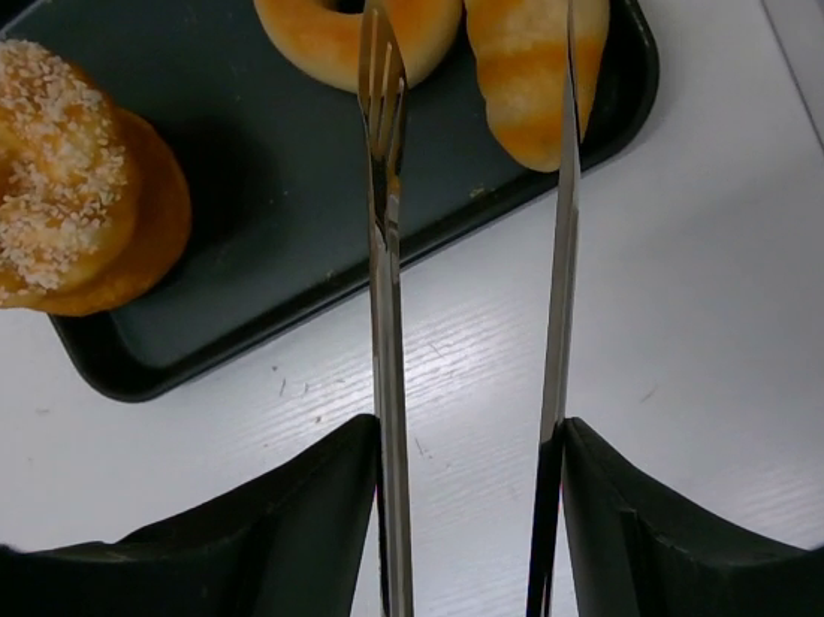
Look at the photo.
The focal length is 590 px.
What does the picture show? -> A gripper with a metal utensil on each finger is held over a dark tray of baked goods on a white surface.
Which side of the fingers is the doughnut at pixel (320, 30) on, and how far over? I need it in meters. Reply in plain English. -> Something like 0.070 meters to the left.
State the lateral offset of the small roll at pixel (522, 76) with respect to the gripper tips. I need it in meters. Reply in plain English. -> It's 0.018 meters to the right.
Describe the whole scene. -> A dark tray holding several bread-like items, including ring-shaped ones, sits on a white surface. A metal fork and a knife-like metal utensil extend from two black gripper fingers over the tray. One of the baked items on the left is topped with pale crumbs.
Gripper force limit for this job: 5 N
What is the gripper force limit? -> 5 N
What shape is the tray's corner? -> The tray's corner is rounded.
